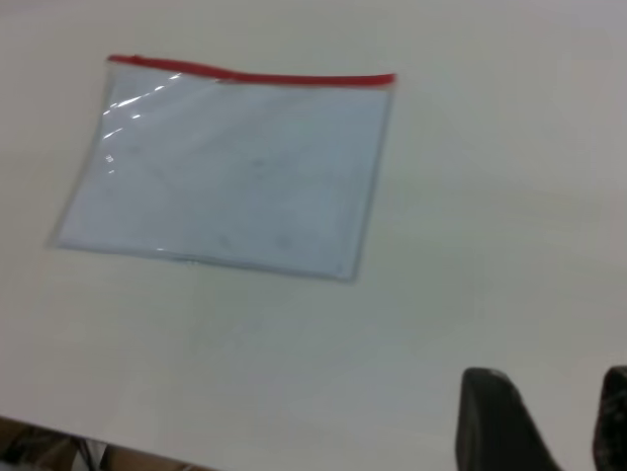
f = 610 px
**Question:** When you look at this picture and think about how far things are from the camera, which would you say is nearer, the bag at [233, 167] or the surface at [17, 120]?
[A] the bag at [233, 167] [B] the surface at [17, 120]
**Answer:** A

